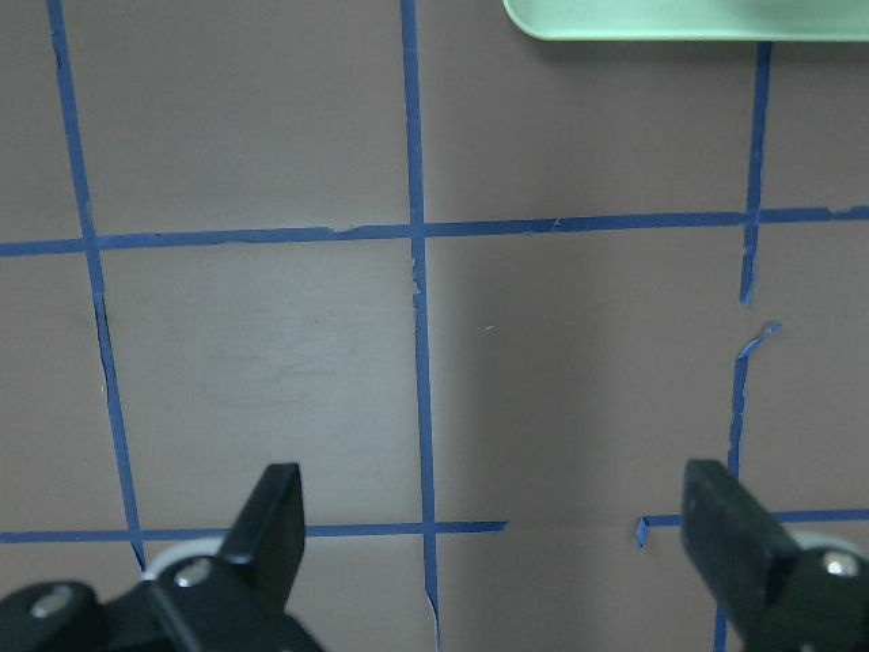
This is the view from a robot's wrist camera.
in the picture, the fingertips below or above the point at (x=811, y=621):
above
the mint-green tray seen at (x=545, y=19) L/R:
right
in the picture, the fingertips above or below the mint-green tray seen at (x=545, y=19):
below
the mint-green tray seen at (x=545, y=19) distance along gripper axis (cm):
30.9
